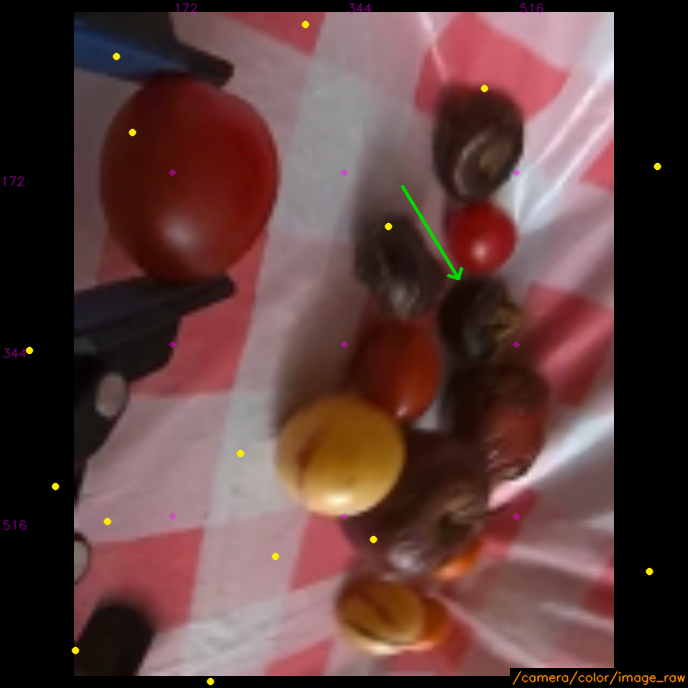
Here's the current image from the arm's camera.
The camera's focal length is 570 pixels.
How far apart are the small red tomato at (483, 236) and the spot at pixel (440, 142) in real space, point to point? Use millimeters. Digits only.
44
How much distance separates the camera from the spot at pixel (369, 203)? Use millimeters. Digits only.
206
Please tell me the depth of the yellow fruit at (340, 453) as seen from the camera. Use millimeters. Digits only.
190
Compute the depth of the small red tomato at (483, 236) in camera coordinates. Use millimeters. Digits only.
231
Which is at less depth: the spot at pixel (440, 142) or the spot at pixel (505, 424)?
spot at pixel (440, 142)
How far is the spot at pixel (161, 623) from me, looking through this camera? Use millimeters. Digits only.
205
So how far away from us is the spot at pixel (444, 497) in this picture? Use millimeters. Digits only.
219
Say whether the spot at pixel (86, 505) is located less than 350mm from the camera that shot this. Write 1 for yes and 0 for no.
1
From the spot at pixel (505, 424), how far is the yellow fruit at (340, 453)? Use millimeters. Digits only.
104
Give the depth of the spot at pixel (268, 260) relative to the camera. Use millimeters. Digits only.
182
